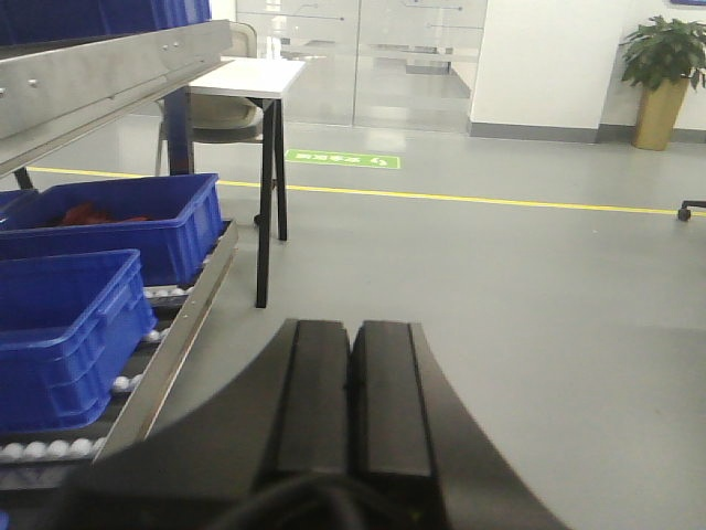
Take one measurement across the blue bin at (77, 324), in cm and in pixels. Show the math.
True size ≈ 29.2 cm
Edge pixels: (77, 255), (77, 426)
Size in pixels = 426 − 255 = 171 px
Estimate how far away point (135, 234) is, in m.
1.11
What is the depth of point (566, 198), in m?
3.12
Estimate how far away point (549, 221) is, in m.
2.77
